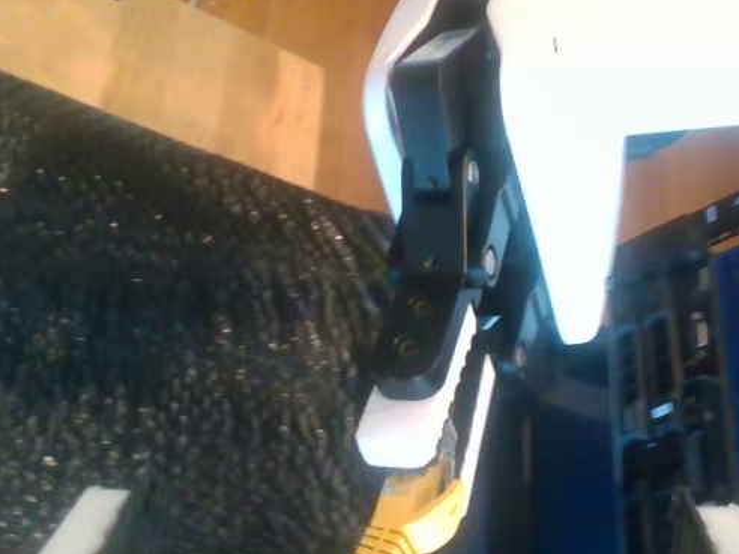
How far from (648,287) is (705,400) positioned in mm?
95

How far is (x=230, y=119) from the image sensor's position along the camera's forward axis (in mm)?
737

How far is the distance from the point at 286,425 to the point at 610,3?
0.382 m

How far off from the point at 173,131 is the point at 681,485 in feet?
1.437

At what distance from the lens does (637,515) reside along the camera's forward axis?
0.556 m

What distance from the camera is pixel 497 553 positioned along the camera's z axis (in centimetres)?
66.3

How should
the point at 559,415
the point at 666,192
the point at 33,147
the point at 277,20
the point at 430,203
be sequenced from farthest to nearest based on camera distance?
the point at 666,192 → the point at 277,20 → the point at 559,415 → the point at 33,147 → the point at 430,203

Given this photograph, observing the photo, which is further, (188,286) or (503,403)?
(503,403)

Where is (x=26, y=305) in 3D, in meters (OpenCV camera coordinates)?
(-0.179, 0.015, 0.492)

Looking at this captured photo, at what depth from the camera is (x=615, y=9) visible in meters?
0.229

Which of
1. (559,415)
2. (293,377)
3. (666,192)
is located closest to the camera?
(293,377)

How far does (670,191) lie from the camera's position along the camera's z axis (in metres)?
2.195

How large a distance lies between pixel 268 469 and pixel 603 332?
252mm

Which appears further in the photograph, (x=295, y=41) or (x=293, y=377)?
(x=295, y=41)

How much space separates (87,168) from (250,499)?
0.689 ft

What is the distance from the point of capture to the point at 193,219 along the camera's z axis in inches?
22.01

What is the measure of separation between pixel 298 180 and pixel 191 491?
12.30 inches

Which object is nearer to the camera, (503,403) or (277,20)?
(503,403)

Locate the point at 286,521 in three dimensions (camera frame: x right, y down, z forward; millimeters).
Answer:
(-49, 144, 543)

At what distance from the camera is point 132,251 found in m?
0.531

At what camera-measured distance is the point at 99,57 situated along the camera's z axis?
0.683 m

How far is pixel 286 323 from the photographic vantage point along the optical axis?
0.576 m

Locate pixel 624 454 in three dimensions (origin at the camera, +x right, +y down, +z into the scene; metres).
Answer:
(0.163, 0.114, 0.581)
